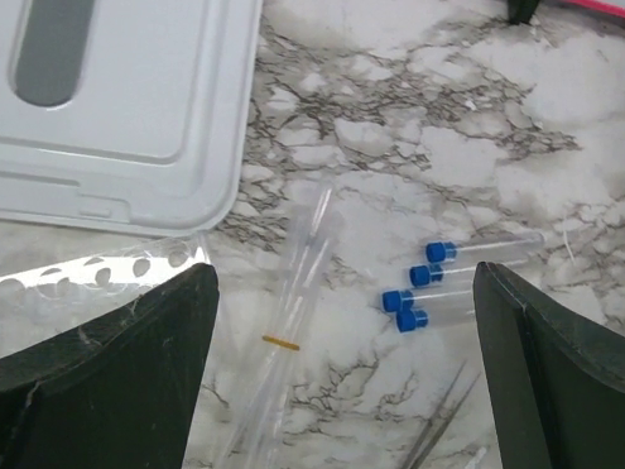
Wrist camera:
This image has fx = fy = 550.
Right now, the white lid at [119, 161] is 205 millimeters from the gripper tips.
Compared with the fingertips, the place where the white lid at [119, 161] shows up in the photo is higher.
